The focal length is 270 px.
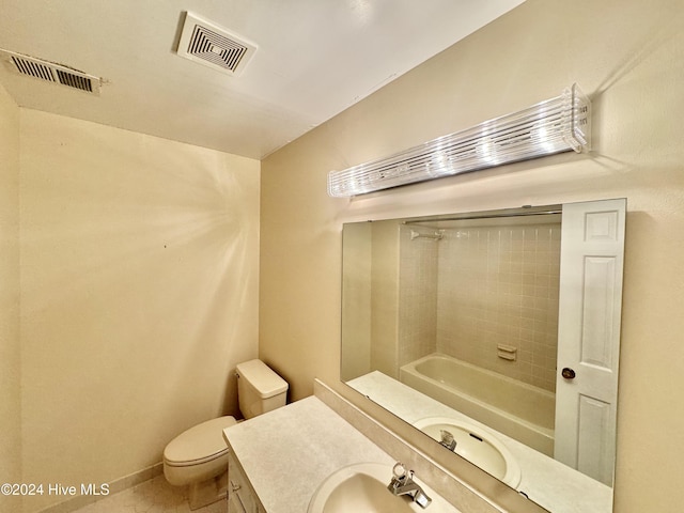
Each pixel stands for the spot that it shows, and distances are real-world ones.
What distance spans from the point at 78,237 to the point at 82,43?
111 centimetres

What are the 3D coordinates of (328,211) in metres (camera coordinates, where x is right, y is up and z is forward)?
(-0.08, 0.27, 1.63)

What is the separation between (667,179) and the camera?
617 mm

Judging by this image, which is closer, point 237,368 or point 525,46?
point 525,46

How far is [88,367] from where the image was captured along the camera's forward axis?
170 centimetres

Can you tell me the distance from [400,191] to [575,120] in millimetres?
640

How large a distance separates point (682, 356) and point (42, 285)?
265cm

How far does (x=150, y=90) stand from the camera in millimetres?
1344

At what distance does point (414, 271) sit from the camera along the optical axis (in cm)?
129

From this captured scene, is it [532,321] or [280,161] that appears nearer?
[532,321]

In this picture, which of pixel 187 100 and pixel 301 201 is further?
pixel 301 201

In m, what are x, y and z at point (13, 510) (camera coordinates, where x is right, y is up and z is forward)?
(-1.74, -1.35, 1.44)

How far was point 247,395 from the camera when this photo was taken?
201 cm

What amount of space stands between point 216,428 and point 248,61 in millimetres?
2173

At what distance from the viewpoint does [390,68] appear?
1168 millimetres

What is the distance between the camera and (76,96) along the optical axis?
141 centimetres

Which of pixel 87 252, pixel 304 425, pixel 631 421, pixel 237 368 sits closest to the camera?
pixel 631 421

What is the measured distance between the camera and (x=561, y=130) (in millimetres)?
686

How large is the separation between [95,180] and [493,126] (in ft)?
7.18

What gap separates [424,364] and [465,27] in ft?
4.36

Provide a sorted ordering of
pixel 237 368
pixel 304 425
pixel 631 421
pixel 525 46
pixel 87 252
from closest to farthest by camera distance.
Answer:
pixel 631 421
pixel 525 46
pixel 304 425
pixel 87 252
pixel 237 368

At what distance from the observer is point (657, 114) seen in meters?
0.63

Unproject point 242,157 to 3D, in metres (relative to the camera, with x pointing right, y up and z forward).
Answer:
(-0.83, 0.83, 2.27)
